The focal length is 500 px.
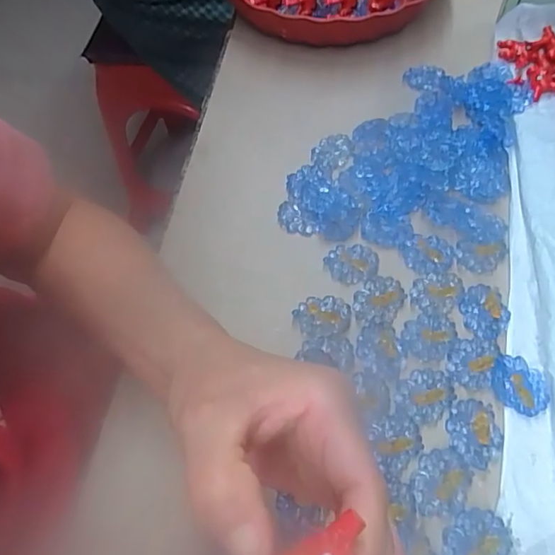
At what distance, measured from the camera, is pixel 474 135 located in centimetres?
40.0

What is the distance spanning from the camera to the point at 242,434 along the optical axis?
182 mm

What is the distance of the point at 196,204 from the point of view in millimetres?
410

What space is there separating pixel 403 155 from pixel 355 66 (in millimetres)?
138

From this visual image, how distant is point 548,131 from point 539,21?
10.9 centimetres

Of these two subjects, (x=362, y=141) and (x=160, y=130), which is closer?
(x=362, y=141)

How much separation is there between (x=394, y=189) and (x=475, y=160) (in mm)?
74

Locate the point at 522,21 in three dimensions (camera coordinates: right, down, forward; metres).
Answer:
(0.216, -0.226, 0.417)

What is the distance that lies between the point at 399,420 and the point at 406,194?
0.542 ft

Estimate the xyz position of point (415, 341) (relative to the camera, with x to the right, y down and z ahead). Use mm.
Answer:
(91, 42, 332)

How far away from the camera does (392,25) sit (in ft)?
1.47

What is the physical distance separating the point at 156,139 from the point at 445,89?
109.3cm

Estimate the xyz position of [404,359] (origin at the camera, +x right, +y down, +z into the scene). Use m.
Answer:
(0.082, 0.052, 0.327)

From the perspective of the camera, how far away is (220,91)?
1.556 feet

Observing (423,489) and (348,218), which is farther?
(348,218)

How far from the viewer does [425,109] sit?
416mm

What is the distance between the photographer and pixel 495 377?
0.31m

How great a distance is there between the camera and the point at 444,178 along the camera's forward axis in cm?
38.2

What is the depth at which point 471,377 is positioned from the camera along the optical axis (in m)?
0.32

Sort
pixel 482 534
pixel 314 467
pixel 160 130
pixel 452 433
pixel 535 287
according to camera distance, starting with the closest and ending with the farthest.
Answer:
pixel 314 467 → pixel 482 534 → pixel 452 433 → pixel 535 287 → pixel 160 130

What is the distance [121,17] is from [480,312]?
0.70 m

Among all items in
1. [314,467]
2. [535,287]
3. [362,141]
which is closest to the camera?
[314,467]

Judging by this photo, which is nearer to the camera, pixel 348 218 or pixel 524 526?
pixel 524 526
